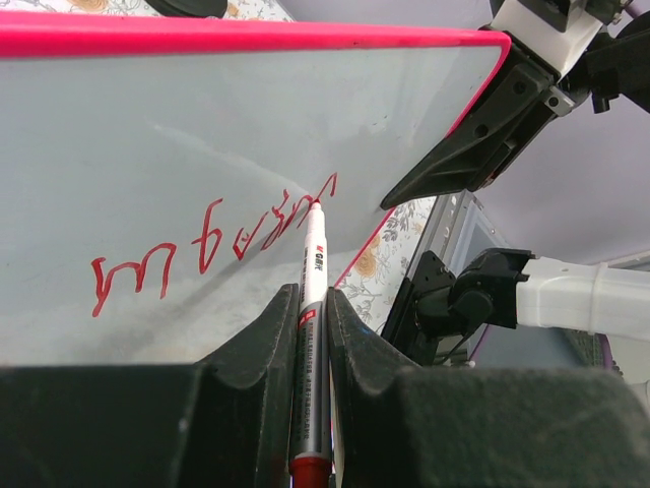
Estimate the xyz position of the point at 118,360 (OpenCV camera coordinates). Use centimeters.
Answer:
(-8.8, 5.0, 17.6)

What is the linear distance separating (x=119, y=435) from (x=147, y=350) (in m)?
0.177

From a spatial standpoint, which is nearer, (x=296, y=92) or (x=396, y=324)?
(x=296, y=92)

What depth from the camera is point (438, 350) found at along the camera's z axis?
20.32 inches

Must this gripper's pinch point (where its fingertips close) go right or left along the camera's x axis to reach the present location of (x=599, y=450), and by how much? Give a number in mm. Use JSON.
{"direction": "right", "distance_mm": 23}

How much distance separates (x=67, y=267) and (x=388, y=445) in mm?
103

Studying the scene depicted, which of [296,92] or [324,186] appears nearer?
[296,92]

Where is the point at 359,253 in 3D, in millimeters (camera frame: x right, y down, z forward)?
(37, 5, 351)

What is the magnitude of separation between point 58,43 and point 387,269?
0.473 metres

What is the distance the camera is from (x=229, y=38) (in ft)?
0.296

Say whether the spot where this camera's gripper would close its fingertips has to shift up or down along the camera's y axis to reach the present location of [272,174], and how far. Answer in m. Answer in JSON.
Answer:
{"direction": "up", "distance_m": 0.046}

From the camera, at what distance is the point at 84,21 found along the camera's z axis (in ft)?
0.230

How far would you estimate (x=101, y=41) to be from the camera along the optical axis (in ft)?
0.236

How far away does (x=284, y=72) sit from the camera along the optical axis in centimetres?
11.1

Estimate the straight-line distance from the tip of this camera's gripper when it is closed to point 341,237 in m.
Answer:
0.130

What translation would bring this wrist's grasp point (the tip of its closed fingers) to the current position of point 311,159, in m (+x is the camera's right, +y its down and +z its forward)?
(-0.001, -0.053, 0.010)

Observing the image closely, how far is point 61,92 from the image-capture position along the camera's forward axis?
7.3 centimetres

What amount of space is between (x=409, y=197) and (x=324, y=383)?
0.709ft

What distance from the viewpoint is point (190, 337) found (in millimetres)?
218

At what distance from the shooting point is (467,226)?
0.671 meters

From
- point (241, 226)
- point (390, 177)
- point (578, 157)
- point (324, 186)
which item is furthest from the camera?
point (578, 157)

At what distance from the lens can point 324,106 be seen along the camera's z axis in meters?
0.136

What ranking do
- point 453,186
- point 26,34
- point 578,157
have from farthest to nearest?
point 578,157 → point 453,186 → point 26,34

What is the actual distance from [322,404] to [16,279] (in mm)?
84

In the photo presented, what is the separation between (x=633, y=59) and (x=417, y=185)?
0.158 m

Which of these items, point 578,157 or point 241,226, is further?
point 578,157

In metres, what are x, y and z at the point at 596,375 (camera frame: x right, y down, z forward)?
(0.024, 0.011, 0.034)
